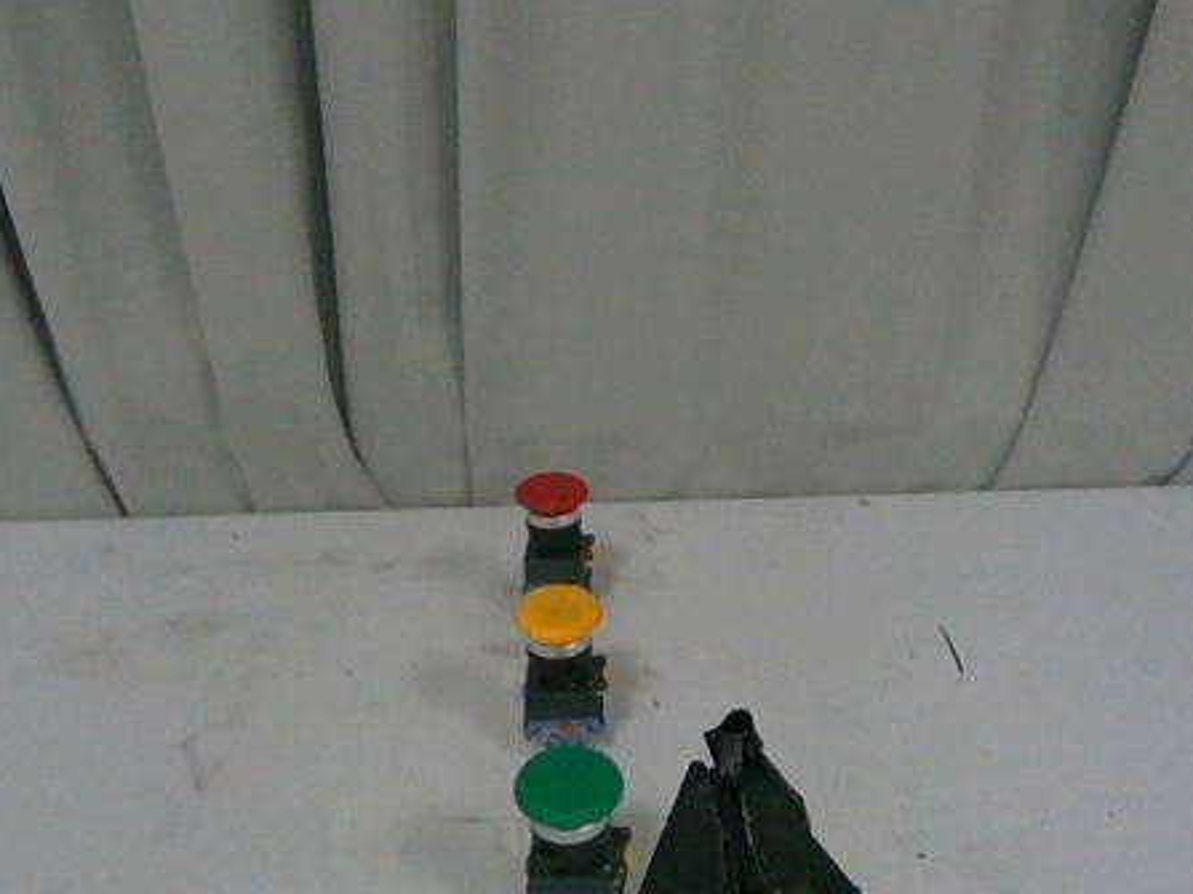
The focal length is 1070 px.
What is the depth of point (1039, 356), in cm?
61.2
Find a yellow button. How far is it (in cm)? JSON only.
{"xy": [559, 612], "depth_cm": 45.6}
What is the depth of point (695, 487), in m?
0.68
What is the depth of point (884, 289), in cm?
58.4
